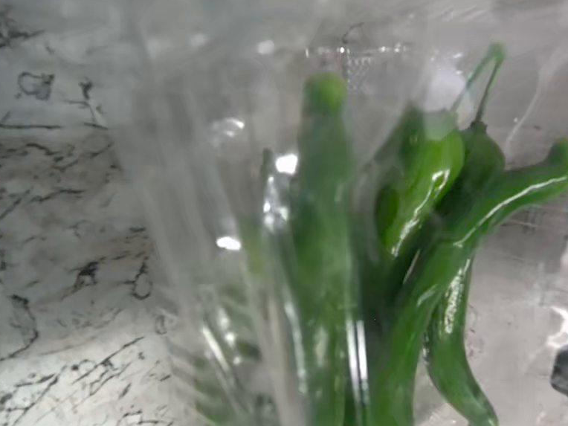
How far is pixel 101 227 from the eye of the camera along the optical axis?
137mm

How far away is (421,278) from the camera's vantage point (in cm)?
12.6

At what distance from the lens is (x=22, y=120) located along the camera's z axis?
0.13m

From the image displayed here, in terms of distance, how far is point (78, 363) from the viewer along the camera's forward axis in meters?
0.14

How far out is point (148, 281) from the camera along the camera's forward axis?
143 mm

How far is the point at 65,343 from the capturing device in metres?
0.14

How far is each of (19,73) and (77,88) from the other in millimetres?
12

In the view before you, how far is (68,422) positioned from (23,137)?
6.9 centimetres

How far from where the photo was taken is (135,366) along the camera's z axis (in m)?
0.14

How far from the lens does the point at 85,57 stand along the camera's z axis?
133 mm

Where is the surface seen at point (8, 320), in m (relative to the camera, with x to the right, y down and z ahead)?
(-0.065, 0.025, 0.131)

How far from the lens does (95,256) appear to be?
0.14 metres

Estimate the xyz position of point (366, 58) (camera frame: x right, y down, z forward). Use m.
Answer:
(0.028, -0.047, 0.162)

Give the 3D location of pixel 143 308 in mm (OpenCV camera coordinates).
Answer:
(-37, 25, 143)
